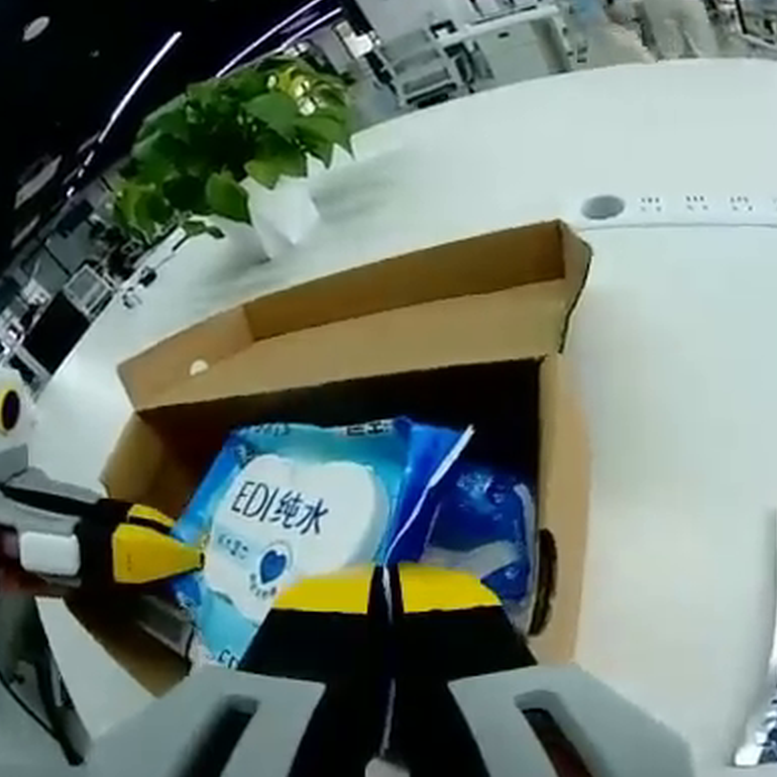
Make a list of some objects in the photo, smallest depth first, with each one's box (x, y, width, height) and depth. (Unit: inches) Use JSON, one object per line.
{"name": "blue plastic package", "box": [418, 462, 119, 168], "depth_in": 5.7}
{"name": "blue plastic package", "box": [170, 418, 302, 248], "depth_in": 6.4}
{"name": "cardboard box", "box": [75, 222, 516, 472], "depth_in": 7.6}
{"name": "green potted plant", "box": [115, 57, 236, 199], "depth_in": 17.9}
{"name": "white office chair", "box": [379, 30, 89, 79], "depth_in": 99.0}

